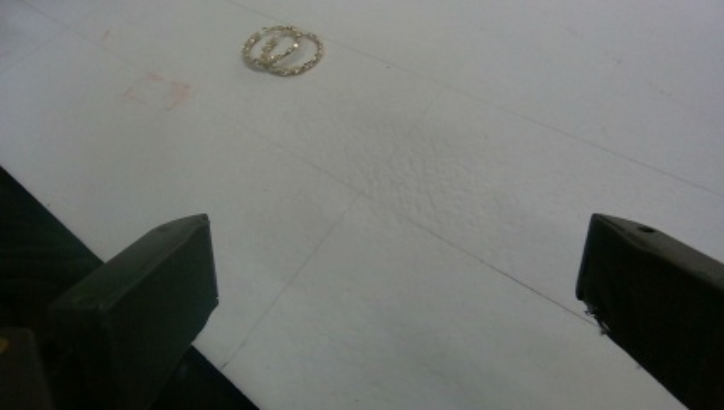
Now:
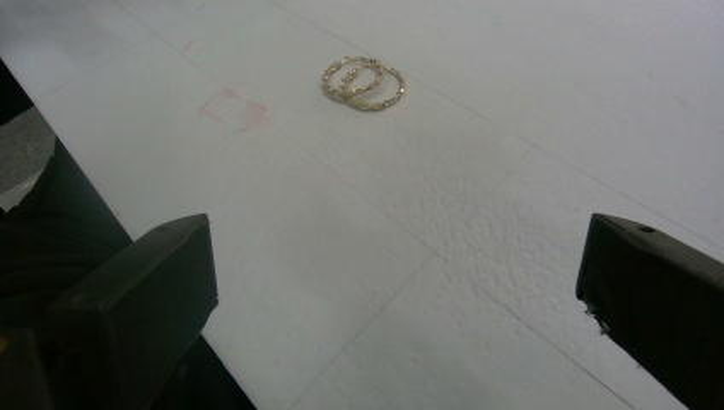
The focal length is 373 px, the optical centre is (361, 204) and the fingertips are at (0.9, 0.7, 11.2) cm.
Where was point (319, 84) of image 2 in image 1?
[239, 57]
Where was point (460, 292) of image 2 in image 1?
[386, 224]
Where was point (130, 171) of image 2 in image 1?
[57, 163]
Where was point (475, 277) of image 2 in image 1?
[399, 208]
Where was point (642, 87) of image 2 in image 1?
[538, 23]
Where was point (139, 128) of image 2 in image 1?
[62, 122]
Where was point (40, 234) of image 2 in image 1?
out of view
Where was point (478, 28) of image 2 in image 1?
out of view
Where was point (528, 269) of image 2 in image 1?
[446, 194]
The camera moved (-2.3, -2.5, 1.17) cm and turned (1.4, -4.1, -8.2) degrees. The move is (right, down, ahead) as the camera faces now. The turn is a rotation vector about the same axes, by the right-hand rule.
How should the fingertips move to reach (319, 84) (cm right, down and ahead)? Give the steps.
Same point in image 1: (239, 57)
Lens distortion: small
Corrected for the turn = (239, 57) rotated by (-1.4, 4.1, 8.2) degrees = (290, 56)
Shift in x = 290 − 319 = -29 px
Pixels from centre = 290 − 361 = -71 px
Depth = (focal length × move right − pixels from centre × move ahead) ÷ shift = (373 × (-2.3) − (-71) × 1.17) ÷ (-29) = (-857.9 − (-83.07)) ÷ (-29) = -774.83 ÷ (-29) = 26.7 cm
Right of the camera = (x − centre x) × depth ÷ focal length = (319 − 361) × 26.7 ÷ 373 = -3.0 cm
Down from the camera = (y − centre y) × depth ÷ focal length = (84 − 204) × 26.7 ÷ 373 = -8.6 cm
Offset = (right, down, depth) − fingertips = (-3.0, -8.6, 26.7) − (0.9, 0.7, 11.2) = (-3.9, -9.3, 15.5) cm
Between the fingers? no
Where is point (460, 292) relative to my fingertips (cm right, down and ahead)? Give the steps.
Same point in image 1: (386, 224)
Lens distortion: small
Corrected for the turn = (386, 224) rotated by (-1.4, 4.1, 8.2) degrees = (409, 239)
Shift in y = 239 − 292 = -53 px
Pixels from centre = 239 − 204 = 35 px
Depth = (focal length × move down − pixels from centre × move ahead) ÷ shift = (373 × (-2.5) − 35 × 1.17) ÷ (-53) = (-932.5 − 40.95) ÷ (-53) = -973.45 ÷ (-53) = 18.4 cm
Right of the camera = (x − centre x) × depth ÷ focal length = (460 − 361) × 18.4 ÷ 373 = 4.9 cm
Down from the camera = (y − centre y) × depth ÷ focal length = (292 − 204) × 18.4 ÷ 373 = 4.3 cm
Offset = (right, down, depth) − fingertips = (4.9, 4.3, 18.4) − (0.9, 0.7, 11.2) = (4.0, 3.6, 7.2) cm
Between the fingers? no
